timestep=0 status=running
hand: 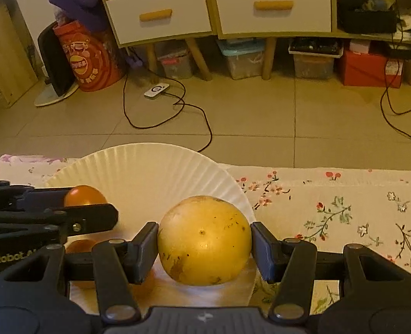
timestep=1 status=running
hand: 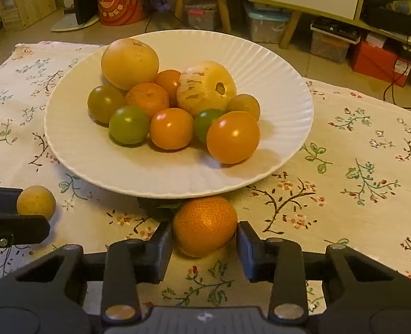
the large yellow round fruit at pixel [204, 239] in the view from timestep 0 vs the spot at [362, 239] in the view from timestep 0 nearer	The large yellow round fruit at pixel [204, 239] in the view from timestep 0
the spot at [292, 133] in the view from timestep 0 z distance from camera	30.7 inches
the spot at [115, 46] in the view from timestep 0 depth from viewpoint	45.8 inches
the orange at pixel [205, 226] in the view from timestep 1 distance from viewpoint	5.2 inches
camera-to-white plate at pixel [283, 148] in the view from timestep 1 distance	7.0 inches
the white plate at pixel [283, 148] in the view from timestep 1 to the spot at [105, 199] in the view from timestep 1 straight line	5.1 inches
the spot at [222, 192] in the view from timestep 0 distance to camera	8.2 inches
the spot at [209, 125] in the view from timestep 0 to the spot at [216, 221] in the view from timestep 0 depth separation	29.1 inches
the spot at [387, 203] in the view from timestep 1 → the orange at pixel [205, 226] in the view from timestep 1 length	6.0 inches
